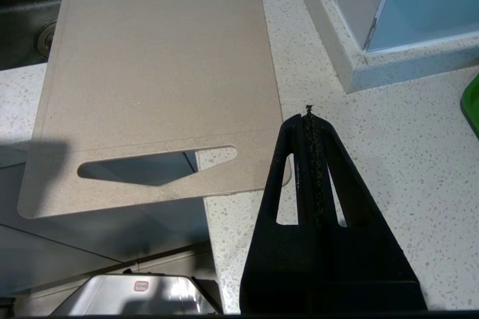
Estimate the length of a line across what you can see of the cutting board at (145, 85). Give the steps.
Physical span ≈ 25.3 cm
Opposite edges: (43, 85), (276, 85)
Span in the image = 276 - 43 = 233 px
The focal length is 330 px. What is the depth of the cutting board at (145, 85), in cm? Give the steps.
Depth = focal length * physical span / span in the image = 330 * 25.3 / 233 = 35.8 cm
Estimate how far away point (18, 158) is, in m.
0.343
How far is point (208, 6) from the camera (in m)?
0.409
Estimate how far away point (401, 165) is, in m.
0.323
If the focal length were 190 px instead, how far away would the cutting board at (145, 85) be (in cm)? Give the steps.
Depth = focal length * physical span / span in the image = 190 * 25.3 / 233 = 20.6 cm
